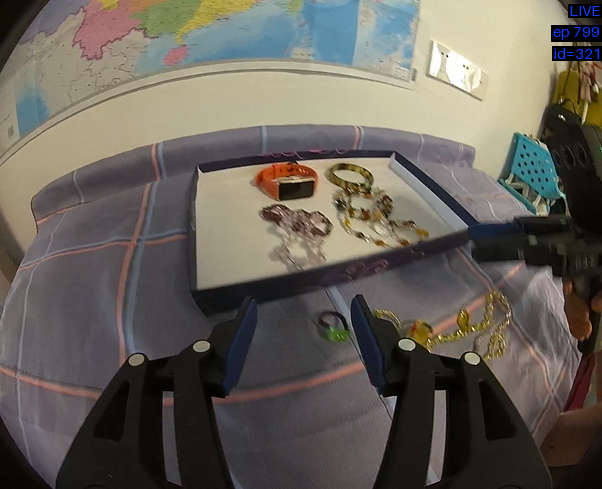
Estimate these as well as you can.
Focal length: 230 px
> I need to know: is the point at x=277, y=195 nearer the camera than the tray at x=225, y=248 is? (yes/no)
No.
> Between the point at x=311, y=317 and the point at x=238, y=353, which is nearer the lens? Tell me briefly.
The point at x=238, y=353 sits closer.
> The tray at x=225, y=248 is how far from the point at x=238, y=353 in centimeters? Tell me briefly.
Straight line: 12.8 centimeters.
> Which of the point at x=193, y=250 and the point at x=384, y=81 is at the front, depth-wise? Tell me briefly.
The point at x=193, y=250 is in front.
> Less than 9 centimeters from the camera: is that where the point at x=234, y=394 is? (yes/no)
No.
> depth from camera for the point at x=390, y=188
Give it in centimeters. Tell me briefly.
I'd estimate 29.8 centimeters.
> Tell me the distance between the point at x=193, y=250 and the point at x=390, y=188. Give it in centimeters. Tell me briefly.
That's roughly 25.9 centimeters.
